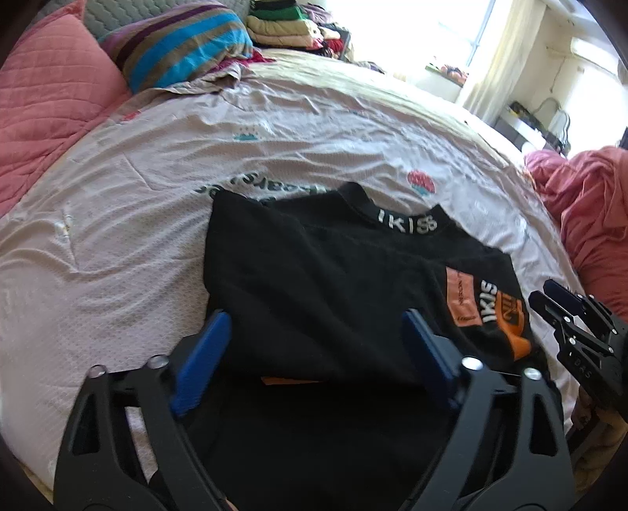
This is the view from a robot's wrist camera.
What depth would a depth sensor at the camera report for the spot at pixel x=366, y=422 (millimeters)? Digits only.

127

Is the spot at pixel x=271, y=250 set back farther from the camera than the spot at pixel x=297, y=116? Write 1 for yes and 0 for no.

0

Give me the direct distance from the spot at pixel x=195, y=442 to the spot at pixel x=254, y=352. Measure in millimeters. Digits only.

68

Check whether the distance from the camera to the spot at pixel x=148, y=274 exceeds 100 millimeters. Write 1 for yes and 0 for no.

1

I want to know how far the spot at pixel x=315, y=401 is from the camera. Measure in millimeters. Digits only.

133

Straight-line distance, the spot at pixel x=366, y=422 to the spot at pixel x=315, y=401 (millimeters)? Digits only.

38

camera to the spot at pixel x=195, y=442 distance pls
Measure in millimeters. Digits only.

89

